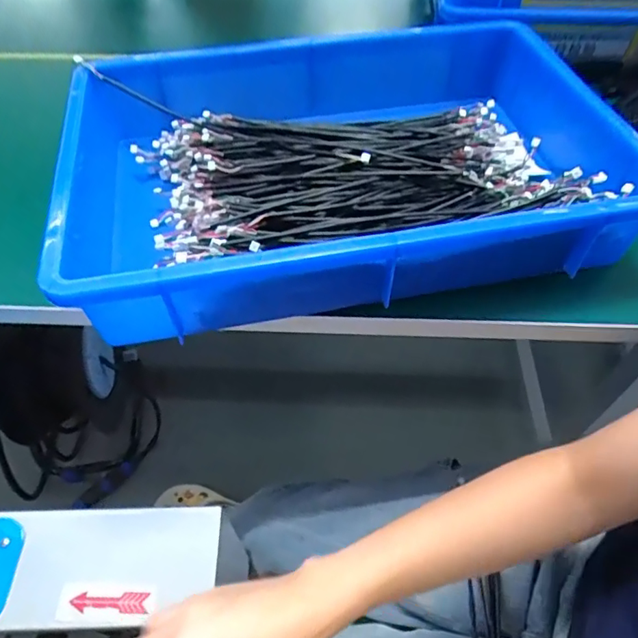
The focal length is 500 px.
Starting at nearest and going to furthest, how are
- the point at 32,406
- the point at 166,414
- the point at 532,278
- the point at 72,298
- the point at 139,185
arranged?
1. the point at 72,298
2. the point at 532,278
3. the point at 139,185
4. the point at 32,406
5. the point at 166,414

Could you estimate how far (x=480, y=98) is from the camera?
0.54 meters

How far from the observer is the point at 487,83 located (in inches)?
20.60

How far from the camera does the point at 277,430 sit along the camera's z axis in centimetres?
114.2

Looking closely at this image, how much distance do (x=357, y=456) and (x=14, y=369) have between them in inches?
28.21

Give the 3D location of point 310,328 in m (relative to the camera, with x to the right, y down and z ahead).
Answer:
(-0.006, 0.008, 0.385)

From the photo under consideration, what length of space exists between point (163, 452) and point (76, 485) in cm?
18.0

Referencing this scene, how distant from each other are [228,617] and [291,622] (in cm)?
3.9

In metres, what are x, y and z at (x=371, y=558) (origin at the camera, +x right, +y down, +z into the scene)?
(0.035, 0.159, 0.328)

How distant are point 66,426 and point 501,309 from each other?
0.86m

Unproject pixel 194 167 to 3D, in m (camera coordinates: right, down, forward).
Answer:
(-0.110, -0.134, 0.453)

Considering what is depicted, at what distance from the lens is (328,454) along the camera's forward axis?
1.16m

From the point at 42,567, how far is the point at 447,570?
30.1 centimetres

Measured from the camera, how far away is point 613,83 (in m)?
0.54

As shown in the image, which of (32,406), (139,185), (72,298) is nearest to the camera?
(72,298)

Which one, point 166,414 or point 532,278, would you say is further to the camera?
point 166,414

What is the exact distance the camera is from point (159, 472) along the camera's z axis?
111.2cm

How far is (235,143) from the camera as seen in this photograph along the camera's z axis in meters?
0.47

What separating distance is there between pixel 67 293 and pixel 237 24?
0.96m

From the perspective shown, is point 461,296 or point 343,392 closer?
point 461,296

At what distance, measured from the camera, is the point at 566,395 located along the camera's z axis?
848 millimetres

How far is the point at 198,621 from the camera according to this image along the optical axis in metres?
0.30

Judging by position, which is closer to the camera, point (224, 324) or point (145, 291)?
point (145, 291)
